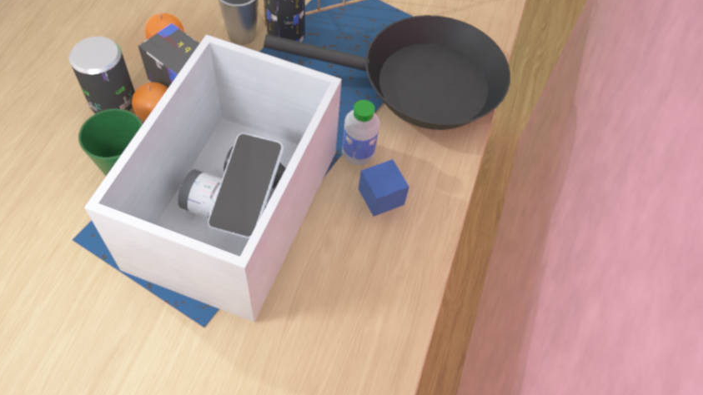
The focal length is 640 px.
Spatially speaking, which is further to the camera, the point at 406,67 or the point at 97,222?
the point at 406,67

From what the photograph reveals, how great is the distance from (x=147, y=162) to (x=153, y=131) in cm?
4.3

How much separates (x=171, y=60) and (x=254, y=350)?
0.458 m

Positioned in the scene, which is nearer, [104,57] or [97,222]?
[97,222]

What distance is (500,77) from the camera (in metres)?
1.065

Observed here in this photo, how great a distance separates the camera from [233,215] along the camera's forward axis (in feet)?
2.810

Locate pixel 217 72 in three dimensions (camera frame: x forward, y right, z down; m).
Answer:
(0.924, -0.195, -0.181)

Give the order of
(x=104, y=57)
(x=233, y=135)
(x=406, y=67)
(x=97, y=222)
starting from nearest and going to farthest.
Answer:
(x=97, y=222) < (x=104, y=57) < (x=233, y=135) < (x=406, y=67)

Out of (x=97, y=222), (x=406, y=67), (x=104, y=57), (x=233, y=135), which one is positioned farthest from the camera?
(x=406, y=67)

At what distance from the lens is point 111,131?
93.4cm

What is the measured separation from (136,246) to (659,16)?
72.1 cm

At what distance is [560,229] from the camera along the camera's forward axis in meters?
0.987

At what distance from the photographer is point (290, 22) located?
105.6 cm

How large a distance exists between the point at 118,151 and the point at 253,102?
22.0 centimetres

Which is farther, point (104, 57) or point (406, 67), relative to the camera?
point (406, 67)

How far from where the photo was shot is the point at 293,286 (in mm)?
880

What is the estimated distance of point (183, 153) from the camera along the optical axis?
91.8cm

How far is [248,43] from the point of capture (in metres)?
1.109

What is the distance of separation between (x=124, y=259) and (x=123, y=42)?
0.448m

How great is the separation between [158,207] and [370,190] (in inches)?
11.84

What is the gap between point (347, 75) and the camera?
1084 mm

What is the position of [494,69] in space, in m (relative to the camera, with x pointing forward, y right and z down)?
(1.082, 0.243, -0.217)

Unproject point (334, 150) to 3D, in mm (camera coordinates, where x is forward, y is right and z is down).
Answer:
(987, -26, -73)
